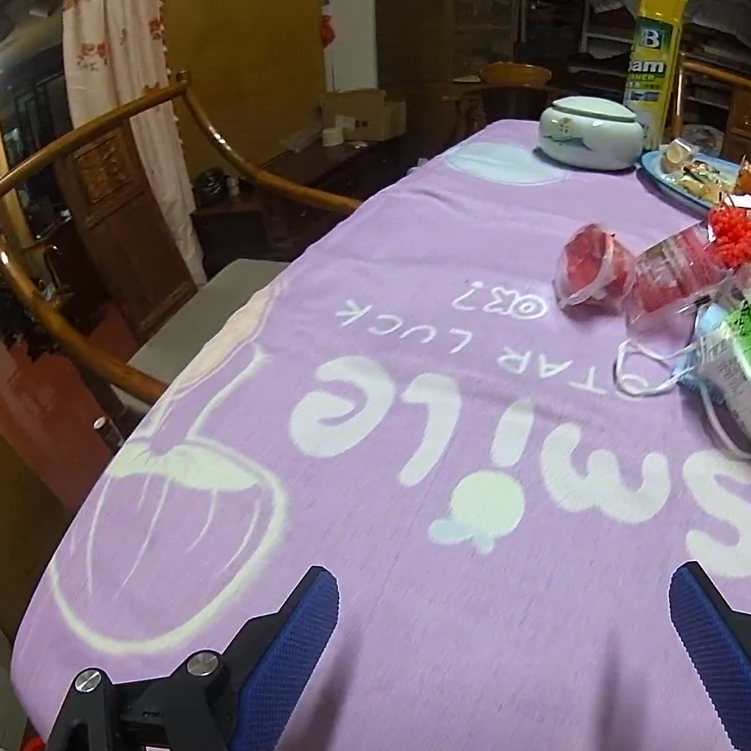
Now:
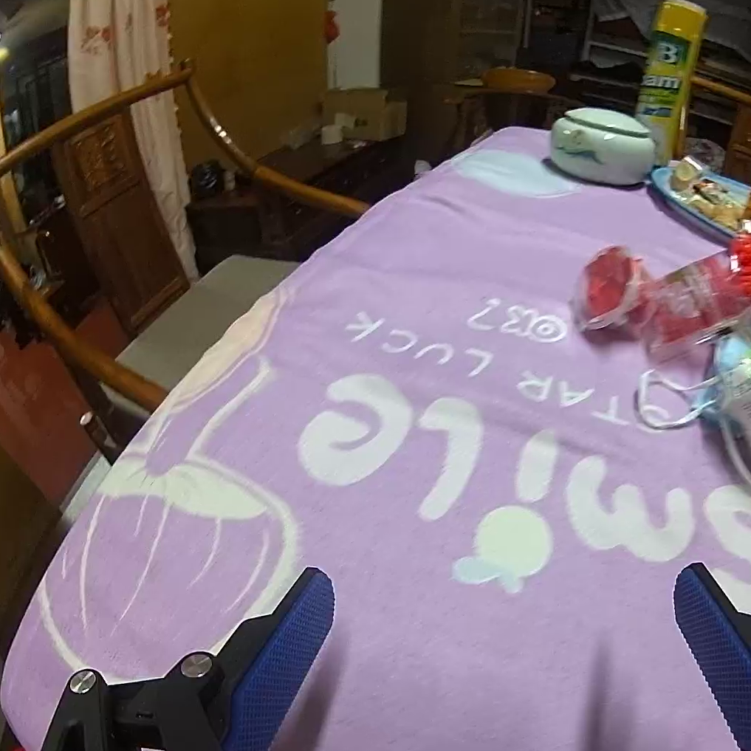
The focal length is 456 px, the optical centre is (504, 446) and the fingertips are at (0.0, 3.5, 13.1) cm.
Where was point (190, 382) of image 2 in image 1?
[191, 371]
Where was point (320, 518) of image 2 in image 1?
[306, 486]
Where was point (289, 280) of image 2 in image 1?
[284, 274]
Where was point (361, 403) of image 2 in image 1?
[347, 382]
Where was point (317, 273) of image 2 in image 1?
[310, 266]
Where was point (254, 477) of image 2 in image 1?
[247, 452]
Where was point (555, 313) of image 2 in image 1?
[537, 292]
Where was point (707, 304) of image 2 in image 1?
[684, 274]
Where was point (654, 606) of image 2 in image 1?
[627, 564]
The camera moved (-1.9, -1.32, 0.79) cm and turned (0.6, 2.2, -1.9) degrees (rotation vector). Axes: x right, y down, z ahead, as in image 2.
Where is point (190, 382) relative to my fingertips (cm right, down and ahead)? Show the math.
In image 1: (191, 371)
Lens distortion: too large to triangulate
Depth by eye ≈ 20.8 cm
Right of the camera ≈ -17.5 cm
Down from the camera ≈ -3.5 cm
From the fingertips = (right, down, depth) - fingertips = (-17.5, -3.5, 20.8) - (0.0, 3.5, 13.1) = (-17.5, -7.0, 7.7) cm
Between the fingers? no
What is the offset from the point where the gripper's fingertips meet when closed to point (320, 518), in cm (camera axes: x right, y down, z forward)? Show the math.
In image 1: (306, 486)
Lens distortion: small
Without the rotation = (306, 486) rotated by (-0.6, -2.2, 1.9) degrees = (283, 485)
Parallax in x = 283 - 320 = -37 px
Pixels from centre = 283 - 504 = -221 px
Depth = (focal length * move right - pixels from centre * move ahead) / parallax = (456 * (-1.9) - (-221) * 0.79) / (-37) = (-866.4 - (-174.59)) / (-37) = -691.81 / (-37) = 18.7 cm
Right of the camera ≈ -8.1 cm
Down from the camera ≈ 3.2 cm
From the fingertips = (right, down, depth) - fingertips = (-8.1, 3.2, 18.7) - (0.0, 3.5, 13.1) = (-8.1, -0.3, 5.6) cm
Between the fingers? no
